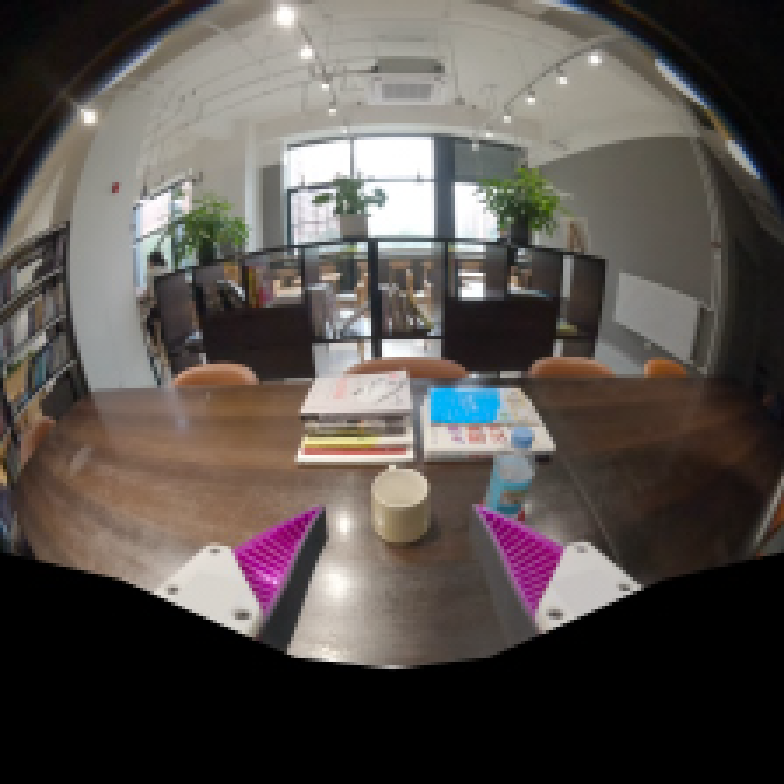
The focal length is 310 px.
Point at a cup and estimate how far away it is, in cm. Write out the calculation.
Position in the image: (397, 495)
Opposite edges: (372, 504), (428, 504)
Apparent span = 428 - 372 = 56 px
Actual span ≈ 7.8 cm
Distance = focal length · actual span / apparent span = 310 · 7.8 / 56 = 43.2 cm
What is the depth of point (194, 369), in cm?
98.6
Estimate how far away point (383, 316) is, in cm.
169.8
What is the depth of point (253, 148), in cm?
392.2
